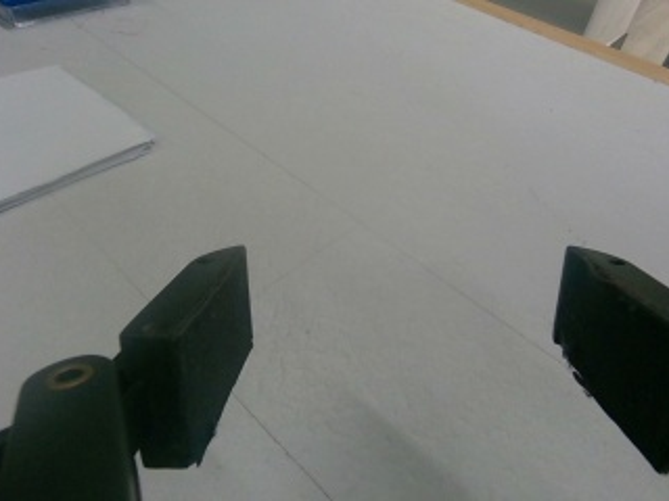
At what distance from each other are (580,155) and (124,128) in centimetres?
25.8

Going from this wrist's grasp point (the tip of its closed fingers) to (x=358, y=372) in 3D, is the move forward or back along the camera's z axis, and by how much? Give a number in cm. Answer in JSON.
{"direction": "forward", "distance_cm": 4.9}

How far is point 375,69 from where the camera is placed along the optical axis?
1.040 ft

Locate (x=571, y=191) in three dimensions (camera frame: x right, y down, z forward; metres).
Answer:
(0.130, -0.033, 0.240)

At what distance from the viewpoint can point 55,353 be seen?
15.9 centimetres

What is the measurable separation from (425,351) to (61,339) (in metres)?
0.128

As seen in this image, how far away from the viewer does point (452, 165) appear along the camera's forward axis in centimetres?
24.6

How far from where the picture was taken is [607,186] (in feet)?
0.802

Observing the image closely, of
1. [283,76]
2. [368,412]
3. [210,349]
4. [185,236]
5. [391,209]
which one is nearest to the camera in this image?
[210,349]

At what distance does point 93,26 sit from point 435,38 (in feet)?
0.843

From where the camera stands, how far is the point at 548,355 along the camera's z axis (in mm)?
170

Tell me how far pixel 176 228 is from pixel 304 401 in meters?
0.097

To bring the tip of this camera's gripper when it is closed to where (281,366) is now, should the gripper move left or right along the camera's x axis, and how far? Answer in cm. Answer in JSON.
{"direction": "left", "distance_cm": 3.4}

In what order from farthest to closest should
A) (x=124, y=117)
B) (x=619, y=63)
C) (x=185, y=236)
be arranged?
(x=619, y=63)
(x=124, y=117)
(x=185, y=236)

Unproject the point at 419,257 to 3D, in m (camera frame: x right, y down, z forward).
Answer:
(0.038, 0.003, 0.200)

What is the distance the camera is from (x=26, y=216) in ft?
0.657

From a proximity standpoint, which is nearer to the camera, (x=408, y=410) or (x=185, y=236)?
(x=408, y=410)

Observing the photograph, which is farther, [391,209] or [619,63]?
[619,63]

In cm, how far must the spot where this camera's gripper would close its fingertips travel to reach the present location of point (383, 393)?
6.2

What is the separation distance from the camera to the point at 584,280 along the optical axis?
0.288 ft

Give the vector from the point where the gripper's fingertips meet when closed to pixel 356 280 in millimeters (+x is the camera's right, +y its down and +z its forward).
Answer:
(-7, 6, 77)

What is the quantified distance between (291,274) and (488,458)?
0.324 ft

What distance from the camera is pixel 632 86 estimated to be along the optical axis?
33.3cm

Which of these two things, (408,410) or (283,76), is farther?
(283,76)

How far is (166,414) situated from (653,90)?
15.91 inches

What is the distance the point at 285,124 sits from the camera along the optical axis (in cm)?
26.2

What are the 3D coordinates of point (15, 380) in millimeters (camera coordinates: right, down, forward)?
(-102, 42, 151)
